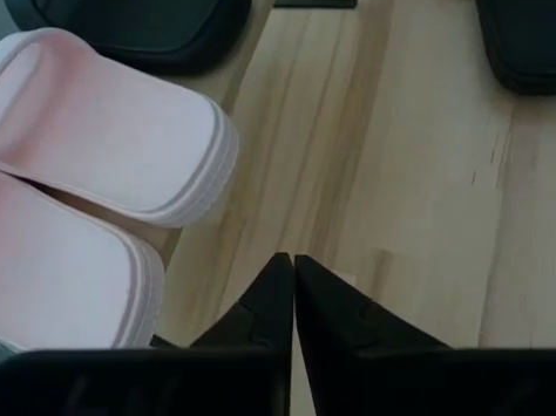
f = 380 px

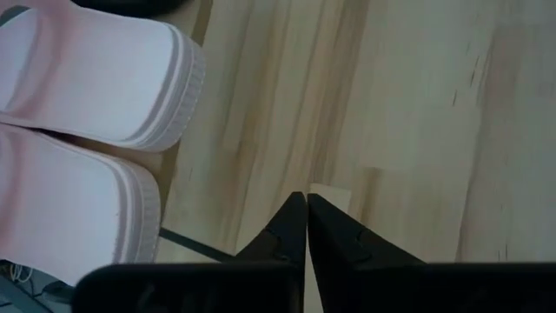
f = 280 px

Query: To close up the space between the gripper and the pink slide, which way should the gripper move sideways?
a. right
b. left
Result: b
